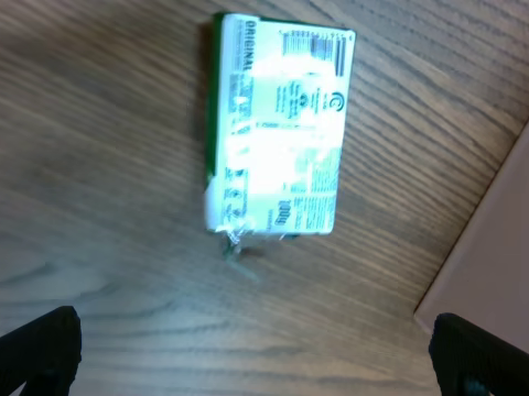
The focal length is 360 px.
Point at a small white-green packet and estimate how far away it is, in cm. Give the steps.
Pixel: (282, 61)
Edges: (261, 233), (286, 21)
Apparent size = √((286 − 261)² + (233 − 21)²) = 213 px
True size ≈ 8.3 cm
Depth = focal length × true size ÷ apparent size = 360 × 8.3 ÷ 213 = 14.0 cm
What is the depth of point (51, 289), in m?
0.17
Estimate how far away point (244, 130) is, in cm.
13.8
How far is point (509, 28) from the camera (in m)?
0.17
